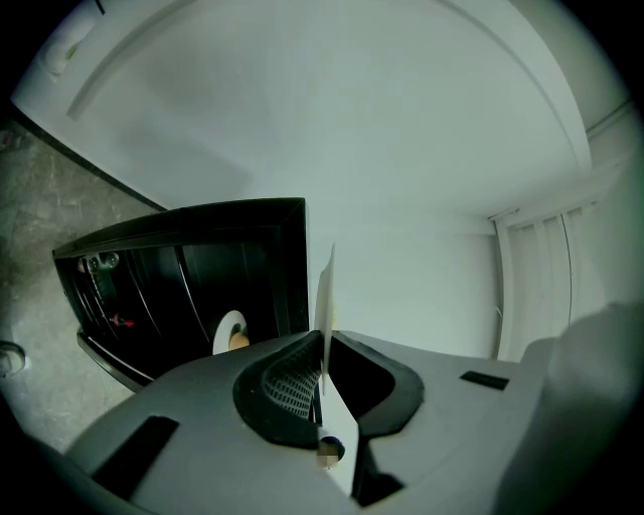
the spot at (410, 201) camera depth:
84.2 cm.
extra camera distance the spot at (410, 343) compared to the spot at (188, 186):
32.4 cm.
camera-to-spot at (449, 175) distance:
56.3 cm.
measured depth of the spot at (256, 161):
51.2 cm.
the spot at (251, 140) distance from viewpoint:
41.0 cm.
